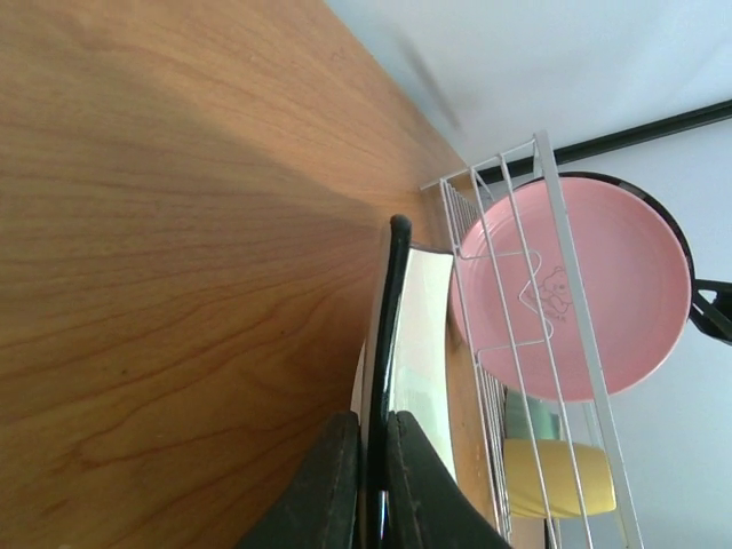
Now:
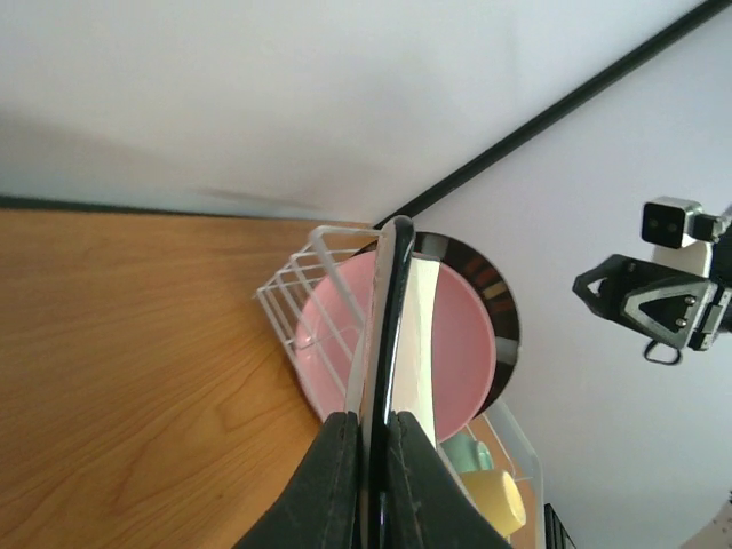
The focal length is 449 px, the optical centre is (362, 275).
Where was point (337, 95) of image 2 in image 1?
out of view
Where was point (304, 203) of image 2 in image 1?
[457, 115]
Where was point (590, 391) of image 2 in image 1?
[628, 403]
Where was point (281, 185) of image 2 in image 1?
[463, 82]
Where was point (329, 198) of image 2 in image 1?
[476, 120]
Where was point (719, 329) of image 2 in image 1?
out of view
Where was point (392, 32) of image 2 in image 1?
out of view
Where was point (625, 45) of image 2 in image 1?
out of view
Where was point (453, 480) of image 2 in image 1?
on the gripper
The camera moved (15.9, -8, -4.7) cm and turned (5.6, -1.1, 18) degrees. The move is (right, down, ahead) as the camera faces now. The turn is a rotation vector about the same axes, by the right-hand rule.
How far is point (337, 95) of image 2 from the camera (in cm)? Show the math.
In image 1: out of view, so can't triangulate
Depth ≈ 43.9 cm
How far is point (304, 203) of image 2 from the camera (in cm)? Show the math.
In image 1: (457, 115)
Lens distortion: small
With the camera's turn undone = (457, 115) rotated by (-5.6, 1.1, -18) degrees = (417, 140)
Parallax in x = 417 - 304 = 113 px
Pixels from centre = 417 - 362 = 55 px
Depth = (focal length · move right - pixels from centre · move ahead) / parallax = (449 · 15.9 - 55 · (-4.7)) / 113 = (7139.1 - (-258.5)) / 113 = 7397.6 / 113 = 65.5 cm
